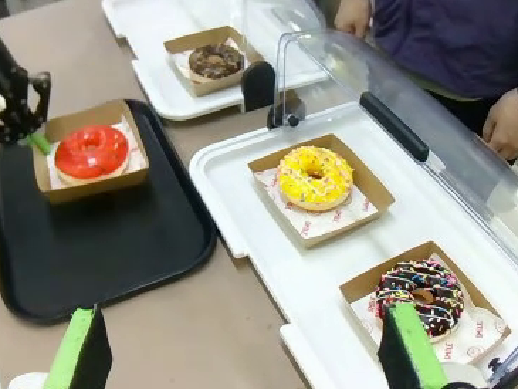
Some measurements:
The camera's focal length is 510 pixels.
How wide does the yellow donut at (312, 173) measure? 3.6 inches.
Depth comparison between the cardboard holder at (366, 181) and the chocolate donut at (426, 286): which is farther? The cardboard holder.
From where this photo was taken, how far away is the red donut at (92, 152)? 23.7 inches.
